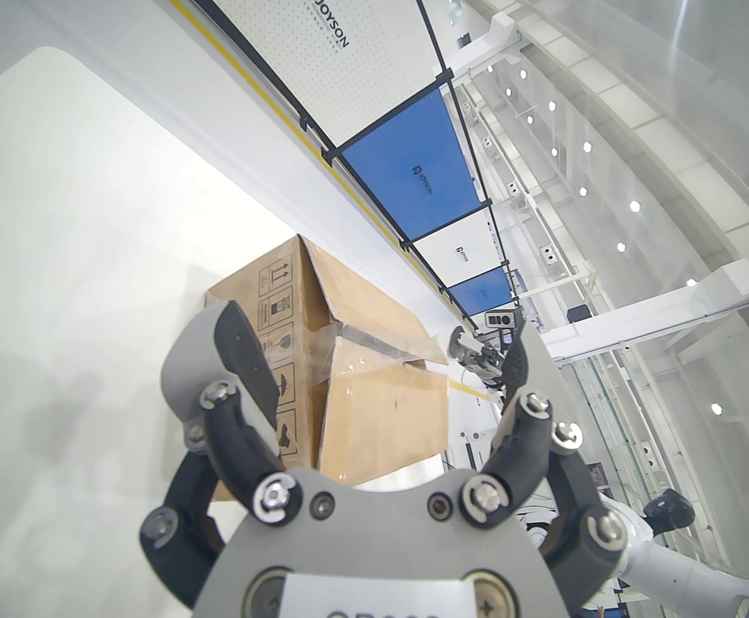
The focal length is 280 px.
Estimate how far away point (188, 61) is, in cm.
130.4
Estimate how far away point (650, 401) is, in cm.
503.1
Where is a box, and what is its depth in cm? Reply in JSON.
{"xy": [363, 411], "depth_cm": 26.7}
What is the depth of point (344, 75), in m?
1.894
